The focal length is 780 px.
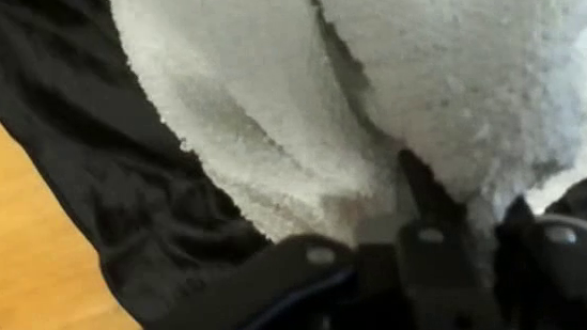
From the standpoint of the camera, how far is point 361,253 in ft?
0.415

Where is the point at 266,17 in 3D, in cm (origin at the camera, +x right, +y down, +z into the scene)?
(-0.5, -2.8, 14.6)

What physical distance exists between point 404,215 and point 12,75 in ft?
0.961

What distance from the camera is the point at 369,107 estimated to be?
147mm

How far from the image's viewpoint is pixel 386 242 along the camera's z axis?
0.128m

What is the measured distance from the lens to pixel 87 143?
40.3 centimetres

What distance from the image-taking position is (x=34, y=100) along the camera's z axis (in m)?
0.390

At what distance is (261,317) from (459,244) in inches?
1.33

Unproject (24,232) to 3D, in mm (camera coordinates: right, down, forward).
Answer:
(-149, 37, 442)

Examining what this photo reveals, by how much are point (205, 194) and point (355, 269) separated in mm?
308

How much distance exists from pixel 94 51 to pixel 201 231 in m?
0.122

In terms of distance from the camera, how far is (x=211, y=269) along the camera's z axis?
45.6 cm

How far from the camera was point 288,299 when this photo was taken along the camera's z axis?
4.51 inches

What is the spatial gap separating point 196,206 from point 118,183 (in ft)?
0.143

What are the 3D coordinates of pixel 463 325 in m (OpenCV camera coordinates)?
(0.021, 0.020, 0.099)

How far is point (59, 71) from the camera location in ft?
1.252

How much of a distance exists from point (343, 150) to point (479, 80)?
2.8cm

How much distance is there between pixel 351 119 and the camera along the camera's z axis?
0.484ft
